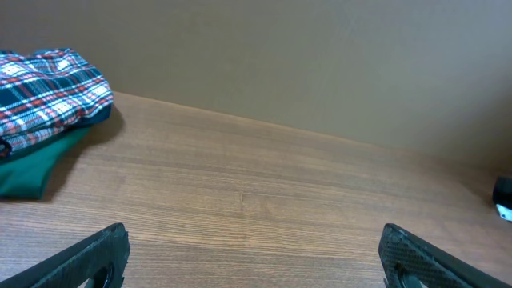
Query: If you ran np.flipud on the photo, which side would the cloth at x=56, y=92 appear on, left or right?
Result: left
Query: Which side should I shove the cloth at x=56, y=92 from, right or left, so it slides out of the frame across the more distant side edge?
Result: left
